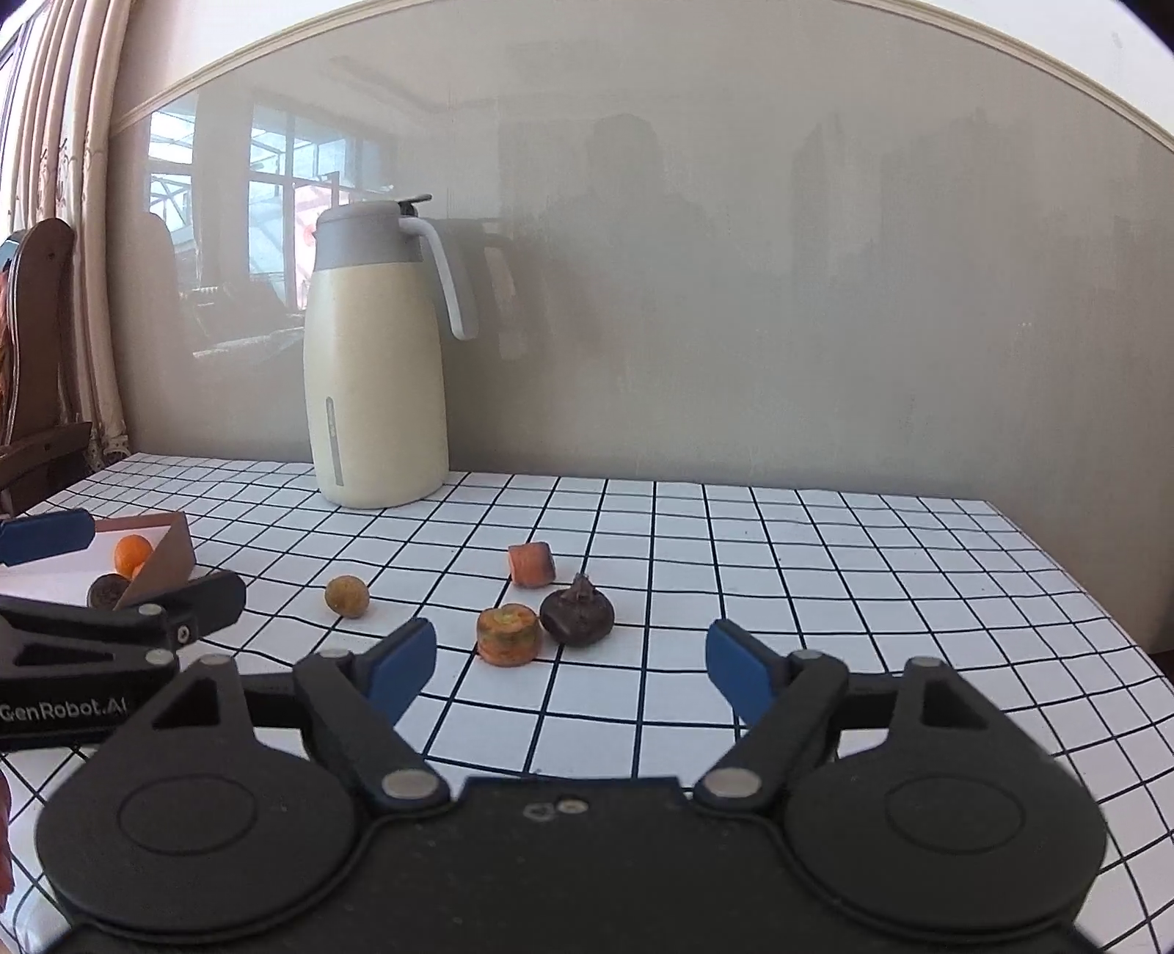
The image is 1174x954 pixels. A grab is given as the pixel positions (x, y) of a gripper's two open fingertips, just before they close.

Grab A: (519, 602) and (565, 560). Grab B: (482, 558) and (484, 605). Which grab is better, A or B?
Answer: A

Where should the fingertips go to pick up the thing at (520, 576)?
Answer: [[475, 576], [590, 580]]

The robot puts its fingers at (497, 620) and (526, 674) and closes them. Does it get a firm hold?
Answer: Yes

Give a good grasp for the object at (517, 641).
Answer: [[473, 621], [541, 675]]

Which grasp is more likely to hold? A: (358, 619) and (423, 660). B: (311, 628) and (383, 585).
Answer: B

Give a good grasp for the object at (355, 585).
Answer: [[322, 592], [380, 623]]

